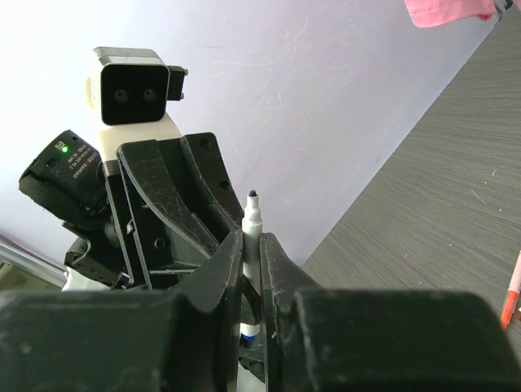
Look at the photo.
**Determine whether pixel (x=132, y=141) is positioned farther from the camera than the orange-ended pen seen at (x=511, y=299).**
nope

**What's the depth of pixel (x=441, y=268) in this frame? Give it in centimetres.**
Depth: 42.7cm.

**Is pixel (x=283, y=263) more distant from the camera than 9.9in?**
nope

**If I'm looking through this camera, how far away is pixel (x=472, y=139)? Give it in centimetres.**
51.7cm from the camera.

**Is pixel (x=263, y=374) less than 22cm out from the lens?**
nope

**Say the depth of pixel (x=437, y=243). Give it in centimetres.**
Looks like 45.8cm.

